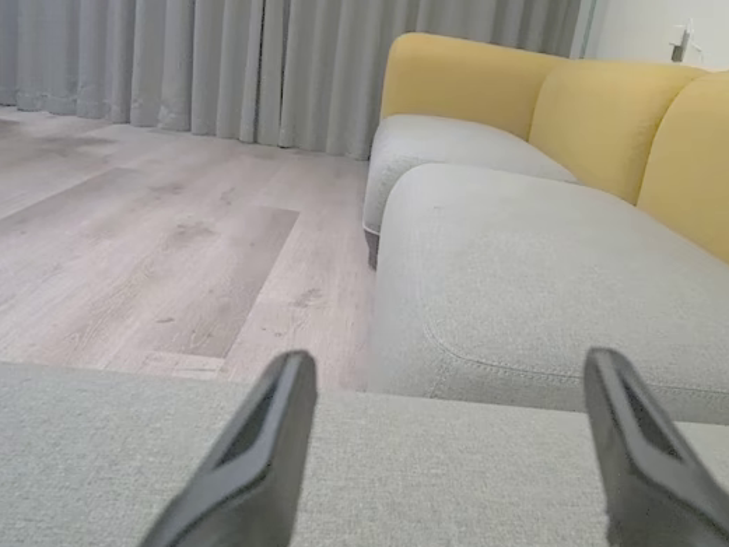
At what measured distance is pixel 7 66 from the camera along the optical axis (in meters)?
3.581

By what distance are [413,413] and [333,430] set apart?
0.201 feet

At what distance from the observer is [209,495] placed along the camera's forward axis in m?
0.078

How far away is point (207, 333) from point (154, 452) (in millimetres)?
1044

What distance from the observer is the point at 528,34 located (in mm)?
3474

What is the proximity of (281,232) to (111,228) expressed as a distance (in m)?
0.470

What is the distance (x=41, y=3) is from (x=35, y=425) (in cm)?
368.5

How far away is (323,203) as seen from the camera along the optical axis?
8.395ft

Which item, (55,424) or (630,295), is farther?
(630,295)

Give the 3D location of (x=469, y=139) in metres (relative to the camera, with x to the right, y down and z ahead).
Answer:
(0.325, -0.413, 2.106)

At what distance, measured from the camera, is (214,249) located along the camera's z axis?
1876 mm

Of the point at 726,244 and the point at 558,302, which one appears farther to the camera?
the point at 726,244

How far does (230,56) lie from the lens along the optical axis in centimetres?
355.5

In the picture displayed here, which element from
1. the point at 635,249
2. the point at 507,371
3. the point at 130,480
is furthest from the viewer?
the point at 635,249

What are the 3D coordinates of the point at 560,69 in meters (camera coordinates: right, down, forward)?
(0.740, -0.773, 2.554)

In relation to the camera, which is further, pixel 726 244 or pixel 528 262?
pixel 726 244

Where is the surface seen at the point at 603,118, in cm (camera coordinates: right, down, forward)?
(67.3, -44.0, 188.6)

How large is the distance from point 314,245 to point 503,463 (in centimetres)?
171.2

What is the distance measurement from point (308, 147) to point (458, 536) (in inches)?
136.83

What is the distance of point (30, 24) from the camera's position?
353.0cm

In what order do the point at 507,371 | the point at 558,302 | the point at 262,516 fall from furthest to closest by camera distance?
1. the point at 558,302
2. the point at 507,371
3. the point at 262,516

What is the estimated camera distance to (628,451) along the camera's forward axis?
0.078 m

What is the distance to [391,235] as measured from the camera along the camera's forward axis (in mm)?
1233
